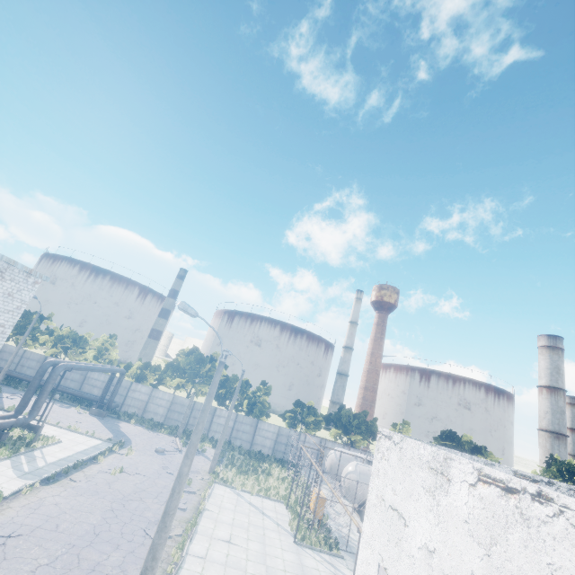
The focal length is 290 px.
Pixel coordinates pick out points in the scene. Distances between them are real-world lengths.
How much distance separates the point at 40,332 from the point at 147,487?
34.5 m

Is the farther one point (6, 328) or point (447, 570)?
point (6, 328)

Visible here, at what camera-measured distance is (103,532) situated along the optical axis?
1330 cm

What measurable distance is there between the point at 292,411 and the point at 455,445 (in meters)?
20.9

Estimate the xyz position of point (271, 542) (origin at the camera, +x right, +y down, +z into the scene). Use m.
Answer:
(-0.92, 14.88, 16.80)

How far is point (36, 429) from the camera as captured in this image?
21953 millimetres

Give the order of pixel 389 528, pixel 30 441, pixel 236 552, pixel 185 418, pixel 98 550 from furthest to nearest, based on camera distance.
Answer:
pixel 185 418 > pixel 30 441 > pixel 236 552 > pixel 98 550 > pixel 389 528

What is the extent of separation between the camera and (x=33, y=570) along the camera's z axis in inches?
403

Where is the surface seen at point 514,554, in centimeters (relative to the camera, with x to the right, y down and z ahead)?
(303, 357, 384)

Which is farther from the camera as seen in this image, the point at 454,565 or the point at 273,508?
the point at 273,508

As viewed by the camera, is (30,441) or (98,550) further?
(30,441)

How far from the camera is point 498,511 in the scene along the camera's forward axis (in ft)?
13.9

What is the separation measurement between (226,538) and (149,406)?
26.1 m

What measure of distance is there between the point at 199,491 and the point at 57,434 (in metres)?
12.8

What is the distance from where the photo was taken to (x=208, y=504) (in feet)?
62.1

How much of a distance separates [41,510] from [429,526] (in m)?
17.4

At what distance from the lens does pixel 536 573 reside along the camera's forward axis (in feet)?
11.5

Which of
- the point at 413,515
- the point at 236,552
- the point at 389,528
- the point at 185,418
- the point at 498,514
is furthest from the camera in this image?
the point at 185,418

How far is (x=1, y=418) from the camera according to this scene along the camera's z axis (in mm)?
19797

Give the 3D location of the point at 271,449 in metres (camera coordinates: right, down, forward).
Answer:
(-2.03, 20.98, 37.19)

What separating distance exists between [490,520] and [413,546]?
2.25 meters

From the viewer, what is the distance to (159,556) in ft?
29.3

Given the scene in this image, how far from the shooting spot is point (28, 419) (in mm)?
20938
